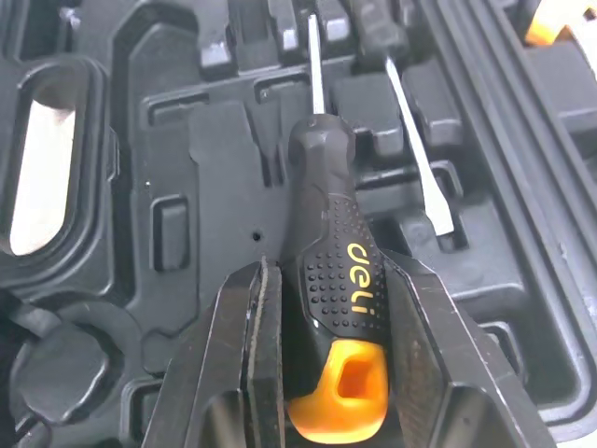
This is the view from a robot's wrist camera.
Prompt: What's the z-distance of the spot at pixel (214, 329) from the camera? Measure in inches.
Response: Its depth is about 2.5 in.

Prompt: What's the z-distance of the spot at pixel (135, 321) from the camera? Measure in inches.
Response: Its depth is about 4.8 in.

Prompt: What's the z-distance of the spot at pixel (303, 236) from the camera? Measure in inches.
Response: Its depth is about 3.4 in.

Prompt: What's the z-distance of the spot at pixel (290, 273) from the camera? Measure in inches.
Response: Its depth is about 3.3 in.

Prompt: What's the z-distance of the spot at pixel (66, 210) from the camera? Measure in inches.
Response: Its depth is about 4.9 in.

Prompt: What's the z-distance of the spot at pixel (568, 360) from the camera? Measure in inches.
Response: Its depth is about 3.7 in.

